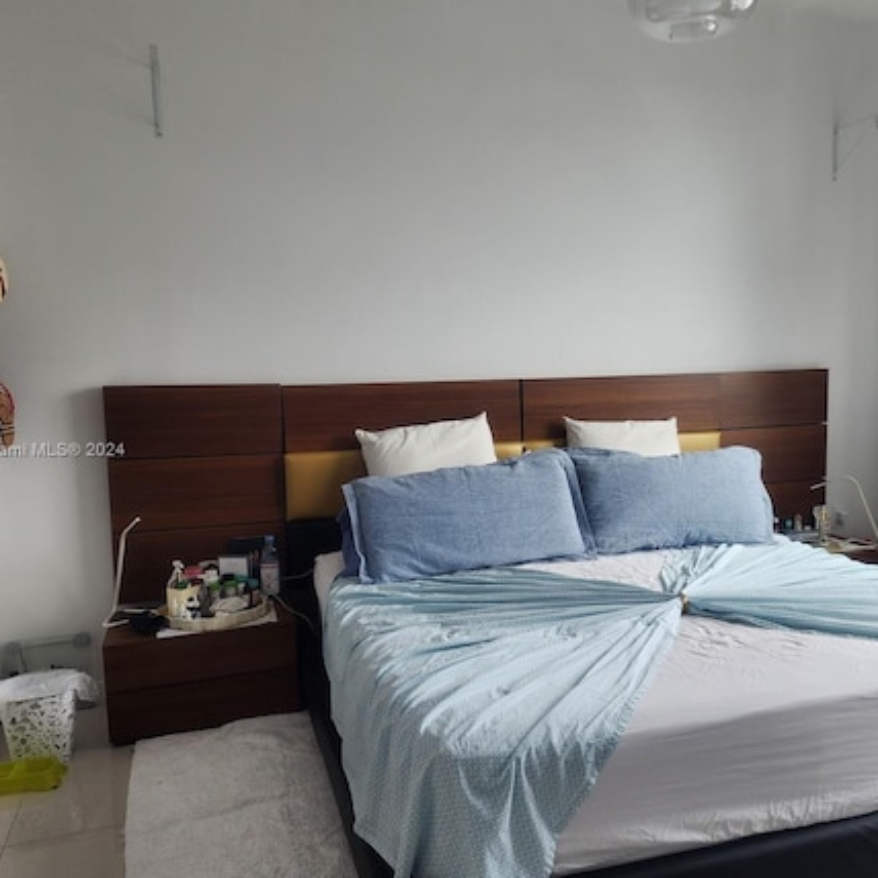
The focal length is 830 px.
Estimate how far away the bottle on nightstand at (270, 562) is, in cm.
303.1
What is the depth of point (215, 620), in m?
2.832
